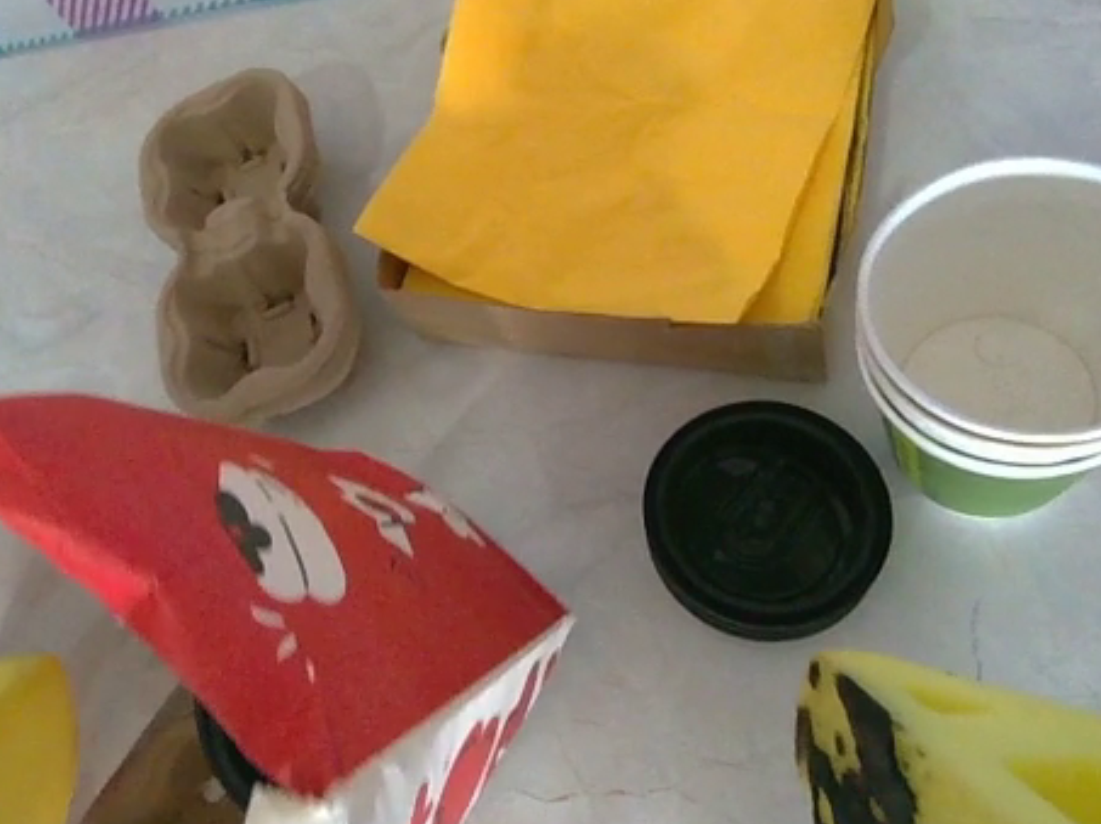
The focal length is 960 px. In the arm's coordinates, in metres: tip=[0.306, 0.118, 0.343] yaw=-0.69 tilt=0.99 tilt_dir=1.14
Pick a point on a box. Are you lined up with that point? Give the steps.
Box: pixel (766, 351)
Where the gripper would land if it went straight down: (741, 807)
Offset right in the picture ≈ 0.040 m
Offset up in the picture ≈ 0.172 m
Picture right, in the arm's axes = (cos(yaw), sin(yaw)) = (cos(-0.69), sin(-0.69)) = (0.771, -0.637)
Picture up, in the arm's axes = (-sin(yaw), cos(yaw)) = (0.637, 0.771)
Move = offset right · picture right + offset up · picture up = 0.040 · (0.771, -0.637) + 0.172 · (0.637, 0.771) = (0.140, 0.107) m
Target = tip + move = (0.306, 0.118) + (0.140, 0.107) = (0.446, 0.225) m
Distance to move = √(0.140² + 0.107²) = 0.176 m
Lined up (within 0.02 m)? 0.176 ≥ 0.02, so no
